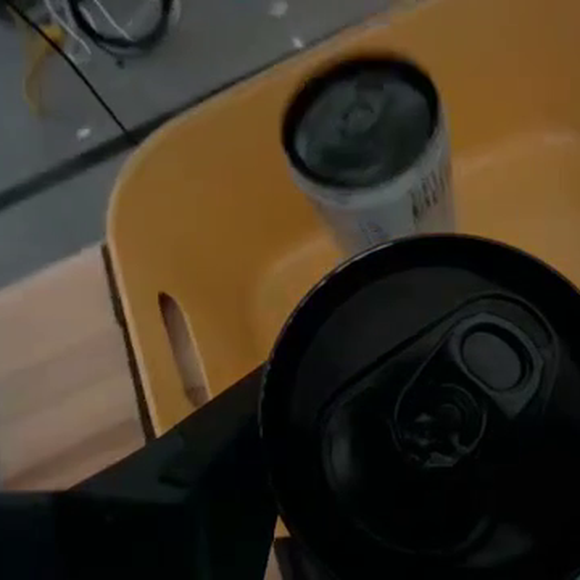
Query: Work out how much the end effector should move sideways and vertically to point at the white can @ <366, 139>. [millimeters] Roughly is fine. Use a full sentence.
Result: In the plane perpendicular to the gripper's axis, the tool must move to align with the white can @ <366, 139> by 11 millimetres to the left and 45 millimetres up.
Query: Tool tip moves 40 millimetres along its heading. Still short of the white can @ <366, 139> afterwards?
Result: Yep.
